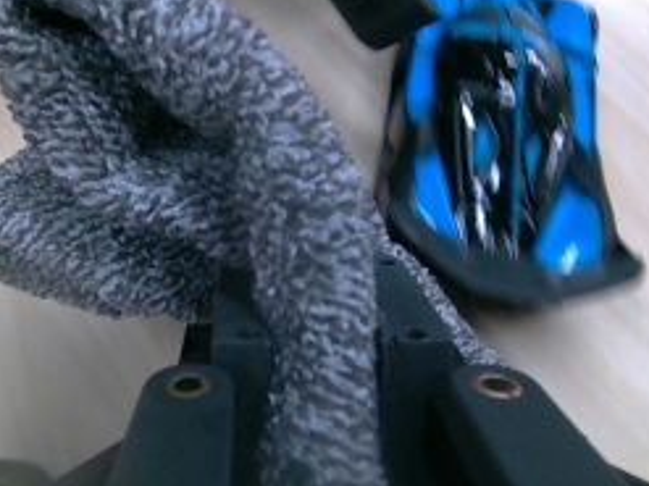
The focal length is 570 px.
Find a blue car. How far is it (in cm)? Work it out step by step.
Pixel: (492, 182)
Endpoints: (381, 157), (593, 118)
Apparent size = sqrt((593 - 381)^2 + (157 - 118)^2) = 216 px
Physical size ≈ 6.7 cm
Depth = focal length * physical size / apparent size = 570 * 6.7 / 216 = 17.7 cm
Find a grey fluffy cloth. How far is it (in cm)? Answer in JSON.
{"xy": [182, 174], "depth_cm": 9.2}
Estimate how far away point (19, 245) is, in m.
0.103
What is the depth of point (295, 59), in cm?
21.9
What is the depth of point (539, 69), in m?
0.179
